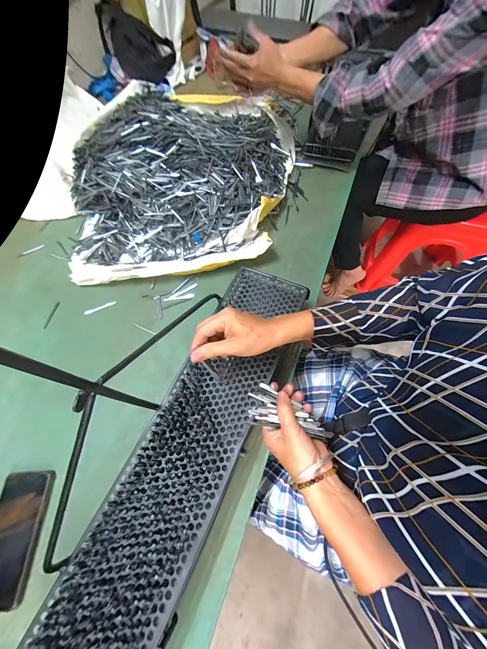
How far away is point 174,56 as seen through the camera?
3.081ft

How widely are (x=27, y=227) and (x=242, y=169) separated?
599mm

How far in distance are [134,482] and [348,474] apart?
303mm

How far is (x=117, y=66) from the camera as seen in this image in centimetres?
93.8

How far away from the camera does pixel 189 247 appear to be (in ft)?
1.905

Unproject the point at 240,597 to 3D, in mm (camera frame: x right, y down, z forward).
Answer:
(-9, 873, 767)

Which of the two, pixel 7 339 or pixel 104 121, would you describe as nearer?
pixel 7 339

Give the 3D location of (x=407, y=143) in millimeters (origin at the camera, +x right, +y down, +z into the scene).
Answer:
(468, -517, 655)

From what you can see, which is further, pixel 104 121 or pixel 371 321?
pixel 104 121

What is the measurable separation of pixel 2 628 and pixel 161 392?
0.359 meters

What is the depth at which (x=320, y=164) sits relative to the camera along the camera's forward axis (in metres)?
0.700

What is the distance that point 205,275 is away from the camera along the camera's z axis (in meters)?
0.559

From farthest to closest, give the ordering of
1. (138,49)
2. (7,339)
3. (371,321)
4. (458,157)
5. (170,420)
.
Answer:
(138,49) → (458,157) → (7,339) → (170,420) → (371,321)

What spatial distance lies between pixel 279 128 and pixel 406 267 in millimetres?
980

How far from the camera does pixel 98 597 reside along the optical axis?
0.943 ft

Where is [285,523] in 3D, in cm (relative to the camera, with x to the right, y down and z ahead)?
(7.3, 34.1, 40.7)

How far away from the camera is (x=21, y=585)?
35.3cm

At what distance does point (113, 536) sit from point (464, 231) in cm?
119.2

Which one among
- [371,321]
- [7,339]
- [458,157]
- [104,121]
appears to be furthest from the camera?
[104,121]

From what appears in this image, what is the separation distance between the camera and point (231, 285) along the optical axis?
0.471m

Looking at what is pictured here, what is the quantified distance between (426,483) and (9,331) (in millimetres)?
732

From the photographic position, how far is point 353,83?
1.609 ft
